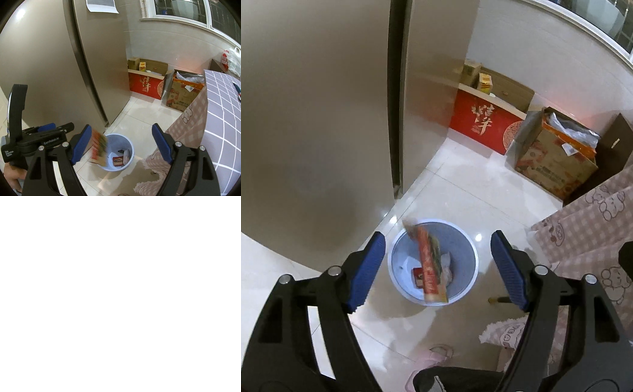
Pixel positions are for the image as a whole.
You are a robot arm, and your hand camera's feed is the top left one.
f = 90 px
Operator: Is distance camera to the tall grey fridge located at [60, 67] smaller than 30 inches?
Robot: Yes
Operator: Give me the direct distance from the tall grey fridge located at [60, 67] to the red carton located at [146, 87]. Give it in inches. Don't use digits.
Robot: Thirty-seven inches
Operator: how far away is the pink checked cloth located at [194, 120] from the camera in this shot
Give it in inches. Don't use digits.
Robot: Seven inches
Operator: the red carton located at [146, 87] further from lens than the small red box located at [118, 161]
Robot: Yes
